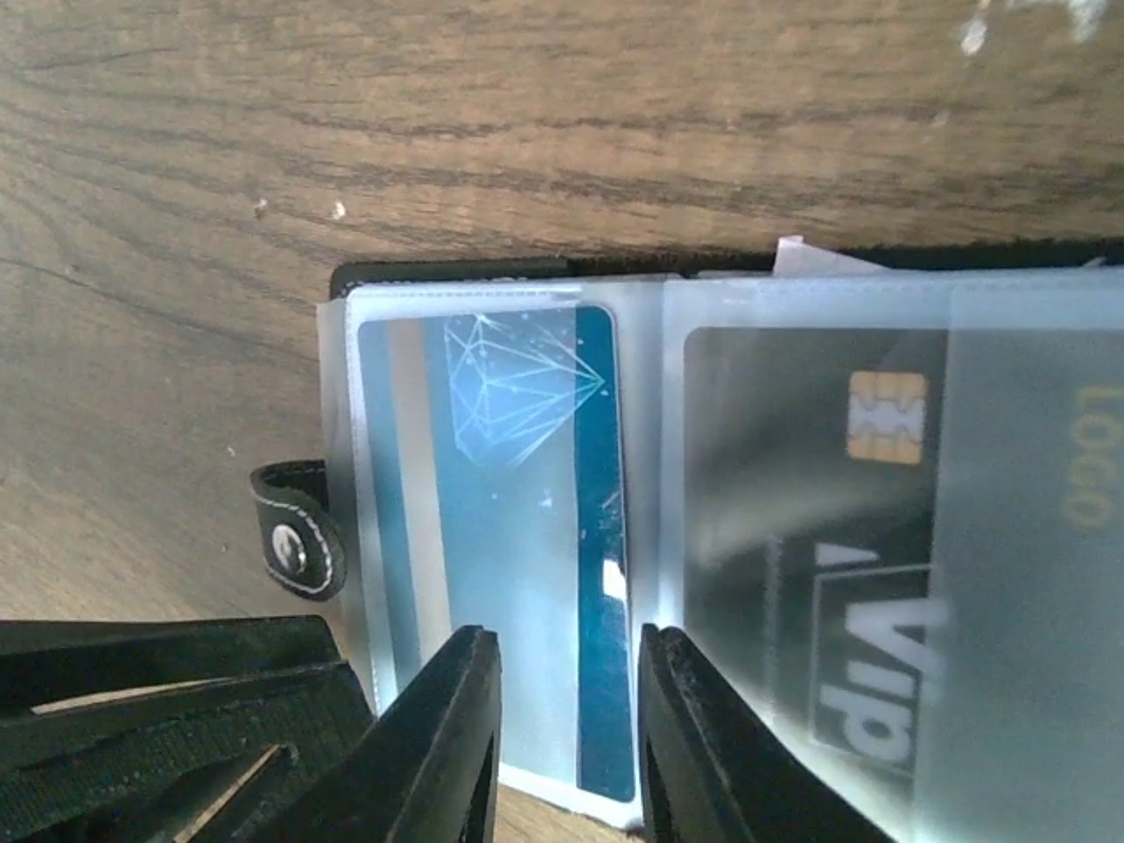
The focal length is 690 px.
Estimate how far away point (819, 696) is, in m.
0.10
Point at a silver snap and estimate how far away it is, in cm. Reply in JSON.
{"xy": [287, 543], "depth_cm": 12.9}
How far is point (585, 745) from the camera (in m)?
0.12
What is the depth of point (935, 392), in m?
0.08
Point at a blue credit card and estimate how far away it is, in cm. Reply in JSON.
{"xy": [494, 422], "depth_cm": 11.7}
